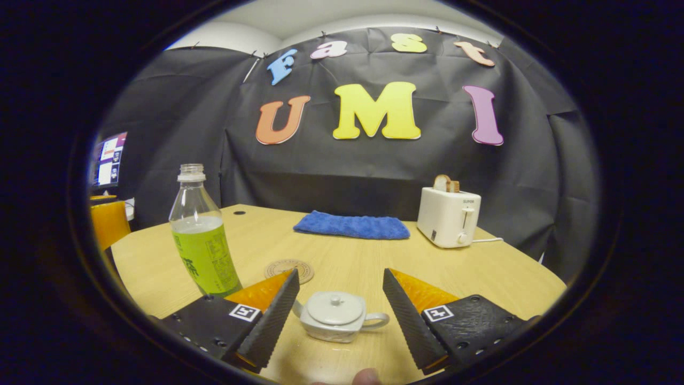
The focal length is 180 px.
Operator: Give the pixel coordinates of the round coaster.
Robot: [288, 264]
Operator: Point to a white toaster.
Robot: [448, 216]
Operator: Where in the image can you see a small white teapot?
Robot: [335, 316]
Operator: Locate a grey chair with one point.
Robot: grey chair not found
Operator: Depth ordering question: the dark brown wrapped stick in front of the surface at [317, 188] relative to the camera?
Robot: dark brown wrapped stick not visible
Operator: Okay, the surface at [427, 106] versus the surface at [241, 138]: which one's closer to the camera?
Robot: the surface at [427, 106]
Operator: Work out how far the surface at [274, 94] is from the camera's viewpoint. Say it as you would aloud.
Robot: seventy-six centimetres
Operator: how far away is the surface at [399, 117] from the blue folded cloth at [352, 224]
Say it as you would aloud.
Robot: forty-nine centimetres
